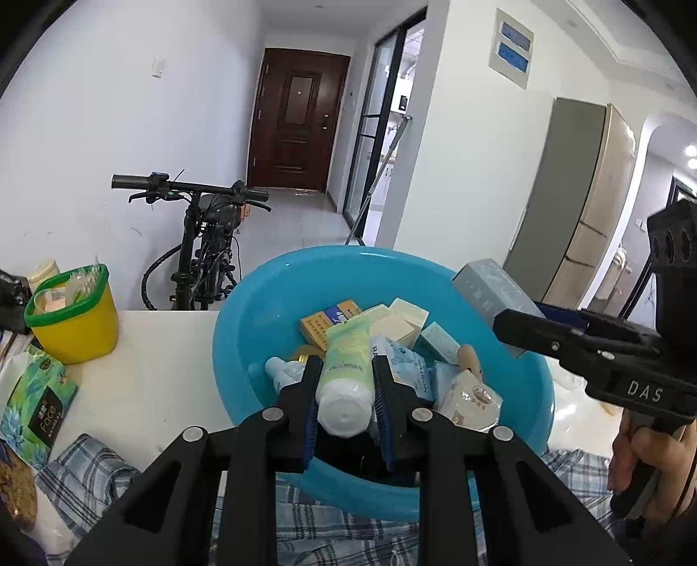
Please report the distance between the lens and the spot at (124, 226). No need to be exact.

Around 71 centimeters.

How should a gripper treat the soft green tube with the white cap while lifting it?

It should grip the tube gently so that it doesn't squeeze the contents out.

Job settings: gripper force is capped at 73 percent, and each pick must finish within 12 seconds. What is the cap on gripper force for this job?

The gripper force is capped at 73 percent.

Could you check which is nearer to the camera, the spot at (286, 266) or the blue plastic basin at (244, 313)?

the blue plastic basin at (244, 313)

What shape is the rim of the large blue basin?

The rim of the basin is round.

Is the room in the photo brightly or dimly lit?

The room is brightly lit.

